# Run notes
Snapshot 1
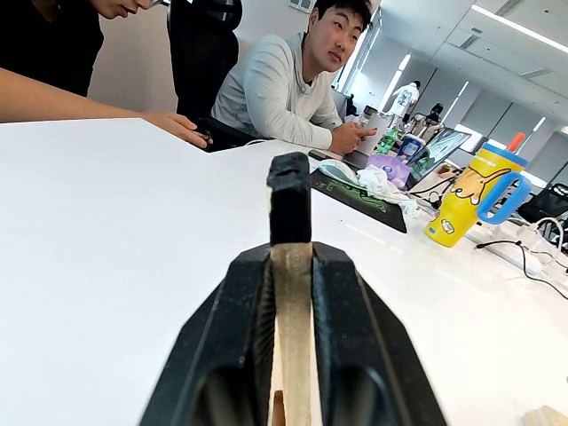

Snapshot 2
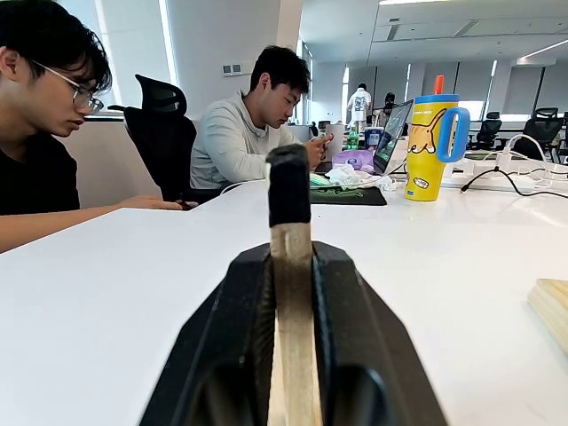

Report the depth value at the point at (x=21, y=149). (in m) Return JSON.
{"value_m": 0.590}
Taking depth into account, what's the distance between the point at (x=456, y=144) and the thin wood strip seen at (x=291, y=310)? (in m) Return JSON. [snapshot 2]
{"value_m": 0.568}
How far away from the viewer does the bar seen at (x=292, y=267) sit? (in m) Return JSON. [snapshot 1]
{"value_m": 0.084}
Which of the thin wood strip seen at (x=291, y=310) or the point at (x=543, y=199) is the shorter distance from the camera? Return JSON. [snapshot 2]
{"value": "thin wood strip seen at (x=291, y=310)"}
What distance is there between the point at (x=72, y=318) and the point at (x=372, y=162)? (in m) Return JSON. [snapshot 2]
{"value_m": 0.772}
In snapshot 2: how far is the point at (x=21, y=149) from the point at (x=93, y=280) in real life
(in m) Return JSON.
{"value_m": 0.557}
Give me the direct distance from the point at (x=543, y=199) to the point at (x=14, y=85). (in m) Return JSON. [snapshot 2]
{"value_m": 1.028}
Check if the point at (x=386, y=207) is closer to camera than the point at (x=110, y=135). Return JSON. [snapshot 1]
{"value": false}
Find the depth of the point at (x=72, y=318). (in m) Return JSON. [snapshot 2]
{"value_m": 0.219}
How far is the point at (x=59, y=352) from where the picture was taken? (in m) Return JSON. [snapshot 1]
{"value_m": 0.145}
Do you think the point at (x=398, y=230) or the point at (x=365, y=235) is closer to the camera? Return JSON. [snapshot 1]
{"value": "point at (x=365, y=235)"}
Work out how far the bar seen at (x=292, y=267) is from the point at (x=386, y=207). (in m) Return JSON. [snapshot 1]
{"value_m": 0.620}
